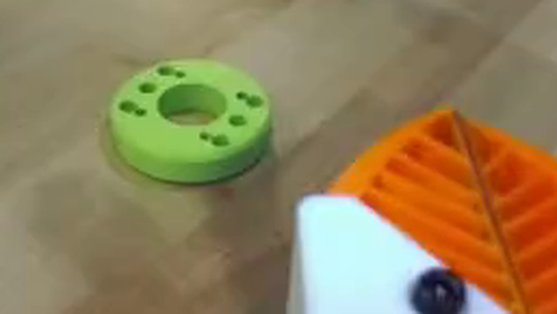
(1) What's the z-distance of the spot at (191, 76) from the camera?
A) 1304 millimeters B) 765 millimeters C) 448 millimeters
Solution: C) 448 millimeters
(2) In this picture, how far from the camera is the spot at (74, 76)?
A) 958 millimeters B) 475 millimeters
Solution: B) 475 millimeters
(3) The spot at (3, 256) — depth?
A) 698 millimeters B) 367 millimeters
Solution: B) 367 millimeters
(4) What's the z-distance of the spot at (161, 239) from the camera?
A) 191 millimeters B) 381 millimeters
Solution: B) 381 millimeters
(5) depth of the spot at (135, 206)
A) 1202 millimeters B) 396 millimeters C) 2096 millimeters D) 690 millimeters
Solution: B) 396 millimeters
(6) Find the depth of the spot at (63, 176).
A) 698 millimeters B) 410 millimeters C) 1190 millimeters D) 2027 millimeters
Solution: B) 410 millimeters
